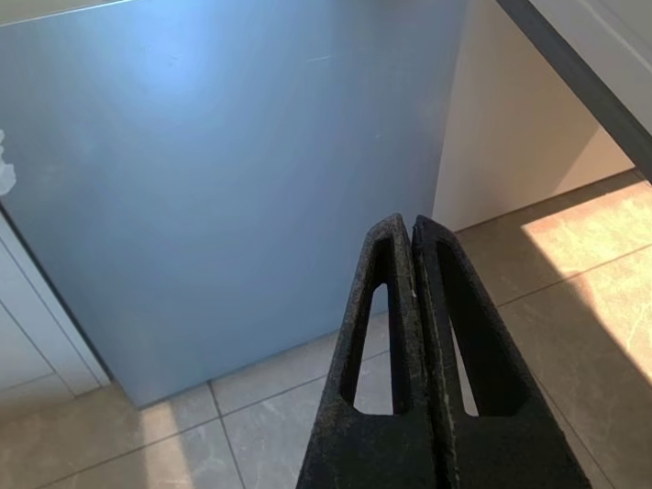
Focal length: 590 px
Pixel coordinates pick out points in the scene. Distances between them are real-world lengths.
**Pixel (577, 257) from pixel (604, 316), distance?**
165 mm

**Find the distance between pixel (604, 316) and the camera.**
1266 mm

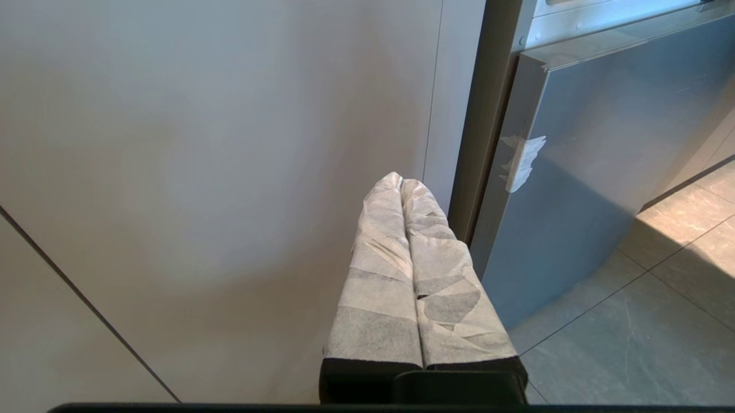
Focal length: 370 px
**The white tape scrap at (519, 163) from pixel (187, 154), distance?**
433 mm

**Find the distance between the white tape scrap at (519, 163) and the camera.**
539 mm

